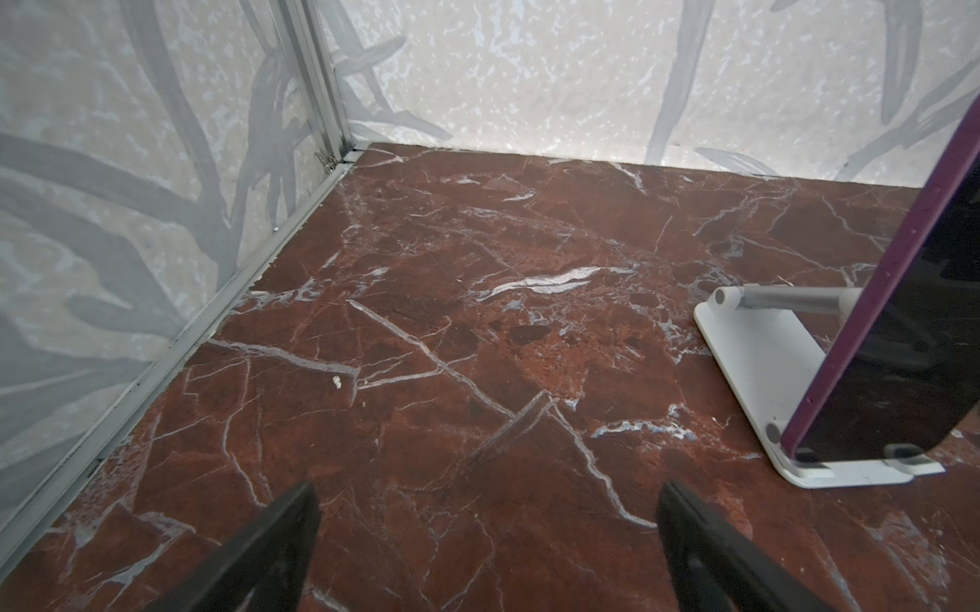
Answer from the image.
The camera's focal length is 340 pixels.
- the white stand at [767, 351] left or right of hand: Right.
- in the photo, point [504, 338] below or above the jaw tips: Above.
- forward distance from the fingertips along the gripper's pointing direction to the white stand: 11 cm.
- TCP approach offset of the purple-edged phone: 5 cm.
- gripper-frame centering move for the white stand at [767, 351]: Right: 17 cm; down: 3 cm.
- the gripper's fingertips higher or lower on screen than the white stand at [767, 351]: Lower.
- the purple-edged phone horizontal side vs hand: Right.
